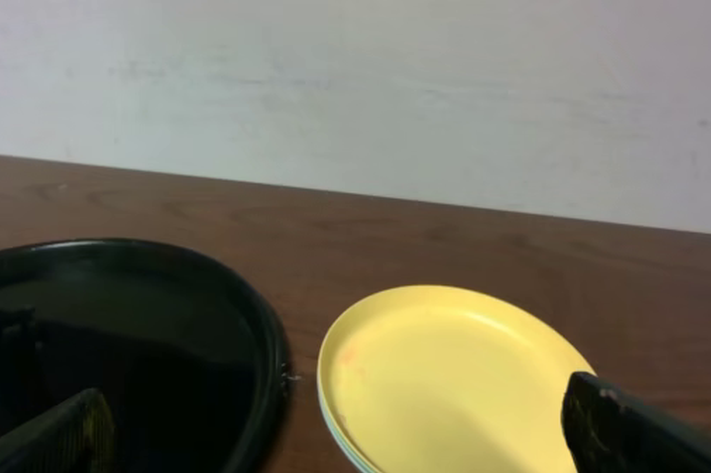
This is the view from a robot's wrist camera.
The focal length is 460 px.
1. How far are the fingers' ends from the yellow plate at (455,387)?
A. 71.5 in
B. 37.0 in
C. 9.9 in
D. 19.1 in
C
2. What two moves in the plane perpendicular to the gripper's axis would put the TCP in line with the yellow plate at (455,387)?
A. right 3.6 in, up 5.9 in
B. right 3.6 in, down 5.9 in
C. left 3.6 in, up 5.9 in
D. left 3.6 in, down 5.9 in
B
